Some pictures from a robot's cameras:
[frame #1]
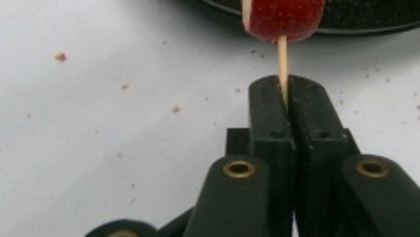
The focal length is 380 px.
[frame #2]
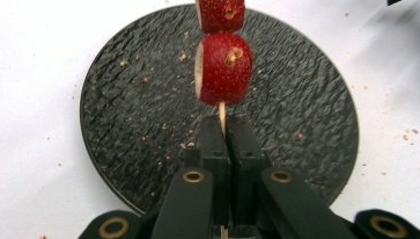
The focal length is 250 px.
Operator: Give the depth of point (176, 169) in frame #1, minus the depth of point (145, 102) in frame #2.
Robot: -47 millimetres
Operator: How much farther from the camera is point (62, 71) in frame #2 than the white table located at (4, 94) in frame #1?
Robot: 51 millimetres
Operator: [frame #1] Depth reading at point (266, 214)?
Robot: 61 millimetres
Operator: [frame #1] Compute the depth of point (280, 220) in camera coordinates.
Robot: 80 millimetres
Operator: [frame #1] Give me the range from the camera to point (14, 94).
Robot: 160 millimetres
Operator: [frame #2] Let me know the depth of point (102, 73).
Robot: 190 millimetres
